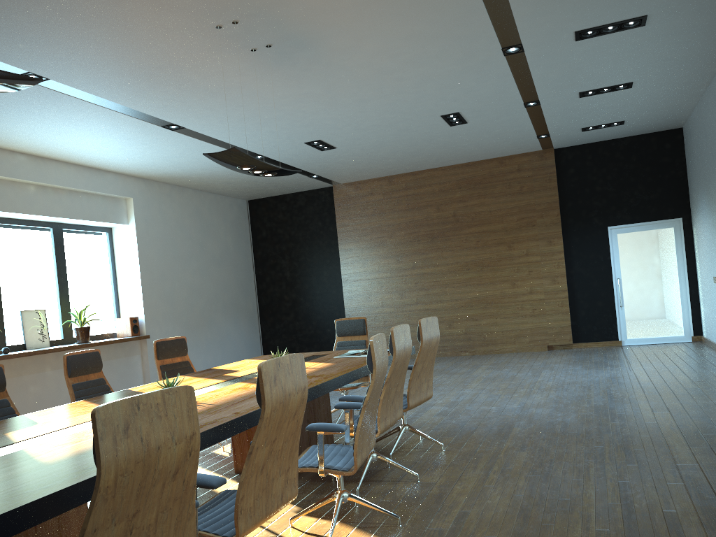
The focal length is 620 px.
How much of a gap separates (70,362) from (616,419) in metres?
4.83

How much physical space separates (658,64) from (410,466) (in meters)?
5.65

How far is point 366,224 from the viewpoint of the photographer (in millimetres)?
12702

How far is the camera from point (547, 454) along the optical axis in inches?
188

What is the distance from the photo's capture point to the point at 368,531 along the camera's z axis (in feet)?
11.7

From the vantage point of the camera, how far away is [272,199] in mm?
13550

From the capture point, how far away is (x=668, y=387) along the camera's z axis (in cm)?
693

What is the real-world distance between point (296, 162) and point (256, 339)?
4.63 metres

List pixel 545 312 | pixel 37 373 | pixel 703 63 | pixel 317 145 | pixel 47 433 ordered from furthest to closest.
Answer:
pixel 545 312 > pixel 317 145 > pixel 37 373 > pixel 703 63 > pixel 47 433

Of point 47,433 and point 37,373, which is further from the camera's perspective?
point 37,373

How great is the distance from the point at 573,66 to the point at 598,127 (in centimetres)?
341

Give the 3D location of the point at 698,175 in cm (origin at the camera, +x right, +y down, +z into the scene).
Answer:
(531, -190, 965)

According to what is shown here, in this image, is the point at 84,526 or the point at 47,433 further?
the point at 47,433

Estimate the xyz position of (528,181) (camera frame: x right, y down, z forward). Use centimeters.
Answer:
(318, -215, 1153)

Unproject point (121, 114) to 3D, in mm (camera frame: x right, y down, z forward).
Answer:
(-2734, -2112, 7155)

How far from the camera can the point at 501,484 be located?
4.18 m

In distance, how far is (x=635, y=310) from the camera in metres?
11.1

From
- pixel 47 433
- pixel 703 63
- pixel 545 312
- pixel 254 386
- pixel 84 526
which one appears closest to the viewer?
pixel 84 526

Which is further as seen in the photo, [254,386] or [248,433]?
[248,433]

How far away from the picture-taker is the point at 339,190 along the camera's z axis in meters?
12.9

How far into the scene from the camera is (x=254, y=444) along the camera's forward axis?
2574mm

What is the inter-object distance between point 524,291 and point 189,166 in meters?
6.40

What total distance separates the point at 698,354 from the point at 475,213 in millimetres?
4606
